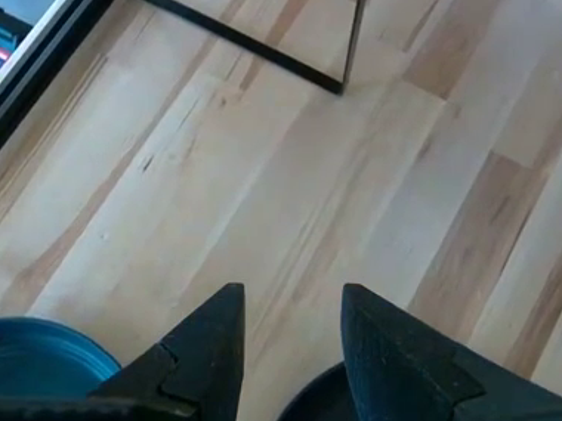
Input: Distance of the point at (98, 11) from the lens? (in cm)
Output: 39 cm
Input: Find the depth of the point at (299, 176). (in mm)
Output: 354 mm
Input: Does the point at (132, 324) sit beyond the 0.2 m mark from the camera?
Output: yes
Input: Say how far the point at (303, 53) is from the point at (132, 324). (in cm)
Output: 24 cm
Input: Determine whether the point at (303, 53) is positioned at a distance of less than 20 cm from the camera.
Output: no
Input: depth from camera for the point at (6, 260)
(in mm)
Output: 337 mm
